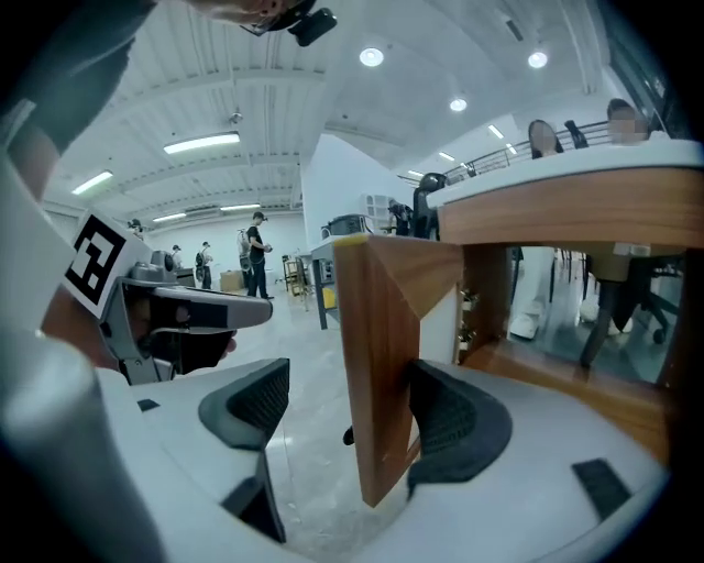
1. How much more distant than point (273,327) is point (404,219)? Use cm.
129 centimetres
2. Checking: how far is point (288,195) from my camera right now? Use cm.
431 centimetres
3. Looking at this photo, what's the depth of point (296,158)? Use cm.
278 centimetres
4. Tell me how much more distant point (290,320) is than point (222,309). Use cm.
172 centimetres
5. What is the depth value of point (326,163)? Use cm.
311 centimetres
